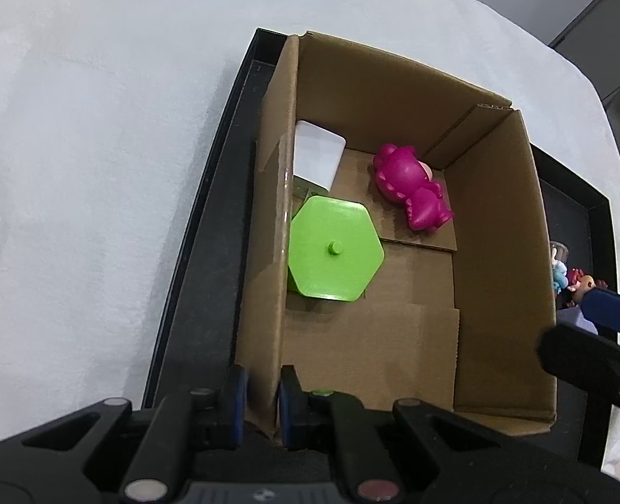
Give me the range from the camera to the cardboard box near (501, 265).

0.228 meters

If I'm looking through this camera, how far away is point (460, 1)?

0.484 meters

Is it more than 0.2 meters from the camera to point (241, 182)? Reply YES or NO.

YES

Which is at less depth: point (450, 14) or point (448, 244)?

Point (448, 244)

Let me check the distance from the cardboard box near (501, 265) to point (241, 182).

0.174 meters

